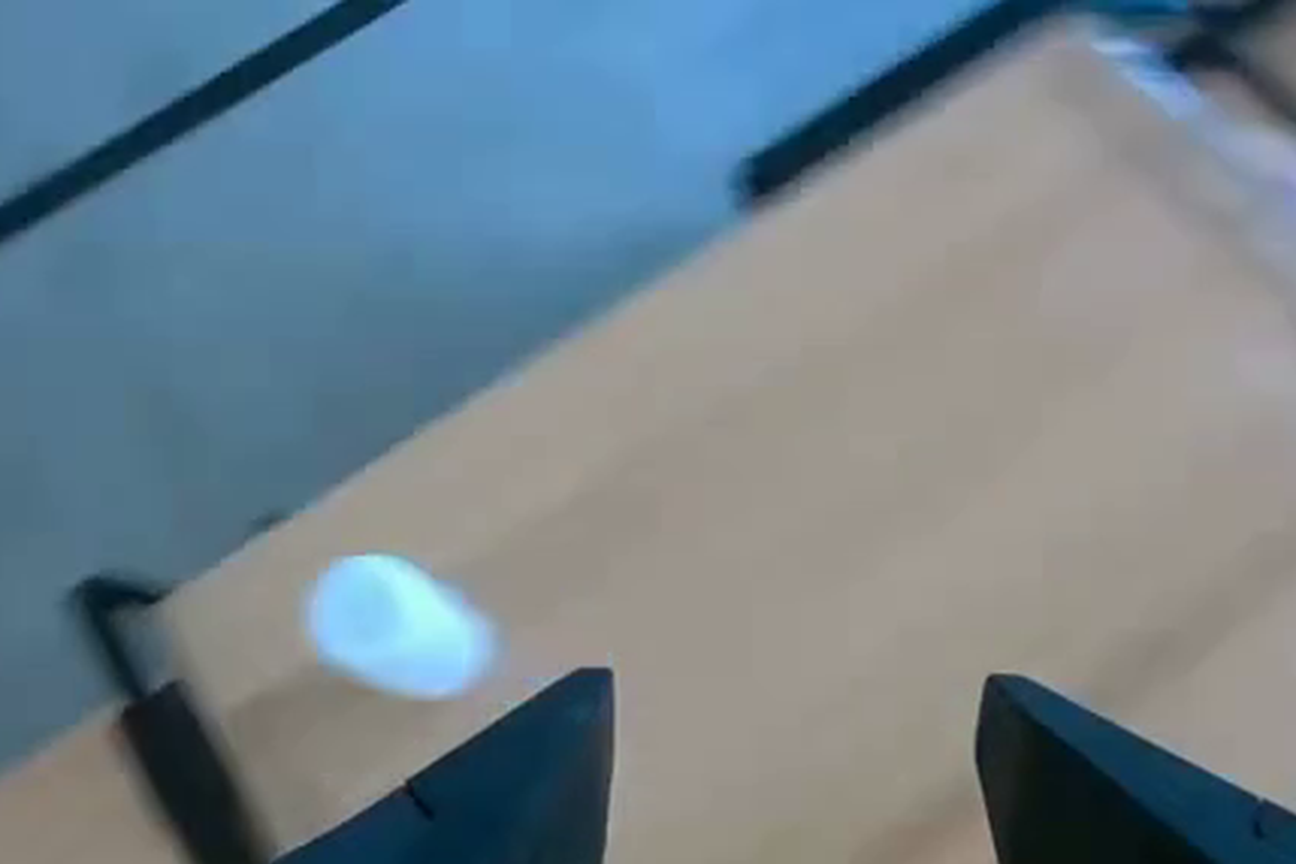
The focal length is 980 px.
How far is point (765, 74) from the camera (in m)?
1.569
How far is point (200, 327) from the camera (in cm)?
149.4
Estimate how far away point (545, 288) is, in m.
1.479
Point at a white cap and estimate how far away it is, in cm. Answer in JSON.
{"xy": [397, 632], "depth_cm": 26.1}
